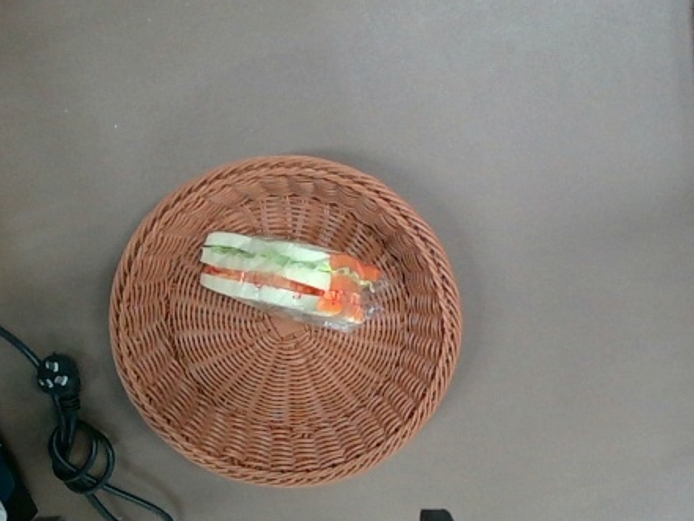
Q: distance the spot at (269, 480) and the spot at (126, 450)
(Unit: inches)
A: 6.1
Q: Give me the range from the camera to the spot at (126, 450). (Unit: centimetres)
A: 58.2
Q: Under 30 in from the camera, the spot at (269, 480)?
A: Yep.
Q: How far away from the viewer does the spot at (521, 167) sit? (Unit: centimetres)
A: 54.2
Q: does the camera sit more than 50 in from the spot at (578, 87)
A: Nope.
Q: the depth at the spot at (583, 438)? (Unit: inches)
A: 23.7
